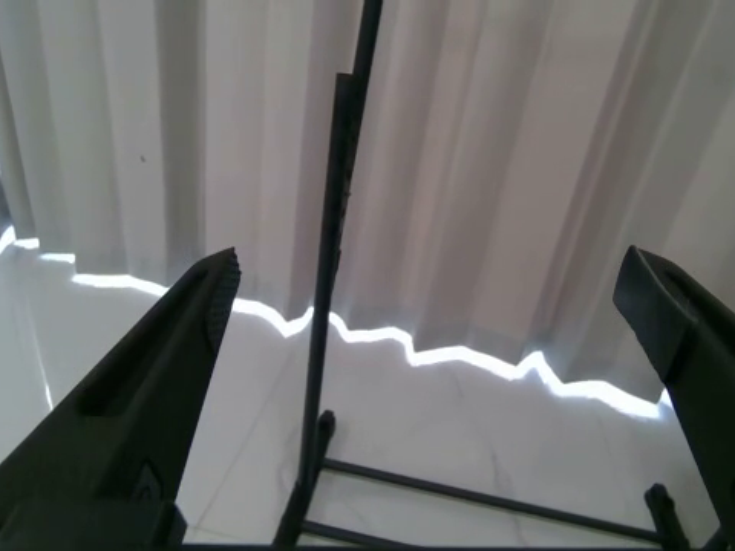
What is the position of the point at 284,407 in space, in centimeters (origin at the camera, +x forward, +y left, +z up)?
(112.1, 18.4, -29.7)

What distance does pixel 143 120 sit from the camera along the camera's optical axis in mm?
1100

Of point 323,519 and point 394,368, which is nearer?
point 323,519

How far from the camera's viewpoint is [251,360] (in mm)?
1224

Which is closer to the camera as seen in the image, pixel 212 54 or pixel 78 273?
pixel 212 54

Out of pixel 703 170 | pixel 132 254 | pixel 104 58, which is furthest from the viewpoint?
pixel 132 254

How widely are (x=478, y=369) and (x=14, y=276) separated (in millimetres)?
1233

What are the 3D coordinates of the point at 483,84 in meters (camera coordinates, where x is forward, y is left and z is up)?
(0.921, -0.216, 0.354)

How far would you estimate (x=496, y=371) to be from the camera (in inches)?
49.49

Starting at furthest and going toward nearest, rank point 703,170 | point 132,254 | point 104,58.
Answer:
1. point 132,254
2. point 104,58
3. point 703,170

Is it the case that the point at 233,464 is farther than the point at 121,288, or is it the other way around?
the point at 121,288

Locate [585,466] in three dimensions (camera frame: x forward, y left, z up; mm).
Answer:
(1090, -489, -428)

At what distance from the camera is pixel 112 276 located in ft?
4.501

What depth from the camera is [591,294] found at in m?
1.067

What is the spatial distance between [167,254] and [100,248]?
21.2 cm

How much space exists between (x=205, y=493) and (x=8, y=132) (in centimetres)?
102.3

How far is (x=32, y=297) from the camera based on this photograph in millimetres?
1274

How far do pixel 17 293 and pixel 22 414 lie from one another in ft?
1.324

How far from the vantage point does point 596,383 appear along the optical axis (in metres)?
1.230

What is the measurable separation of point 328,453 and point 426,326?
1.197 ft

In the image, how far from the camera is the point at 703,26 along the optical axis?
0.819 meters

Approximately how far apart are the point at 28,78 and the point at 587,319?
4.490 ft

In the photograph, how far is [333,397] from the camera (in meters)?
1.166
